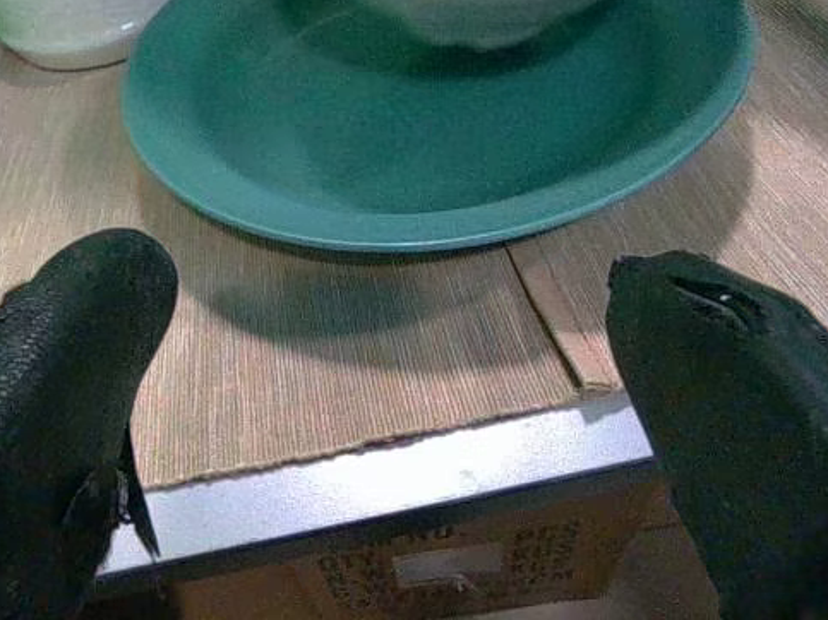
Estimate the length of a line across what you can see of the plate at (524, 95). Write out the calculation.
Real span ~ 20.6 cm
Endpoints: (124, 92), (743, 97)
Span in the image = sqrt((743 - 124)**2 + (97 - 92)**2) = 619 px
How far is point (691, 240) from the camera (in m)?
0.215
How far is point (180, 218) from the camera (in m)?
0.254
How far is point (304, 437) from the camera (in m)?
0.193
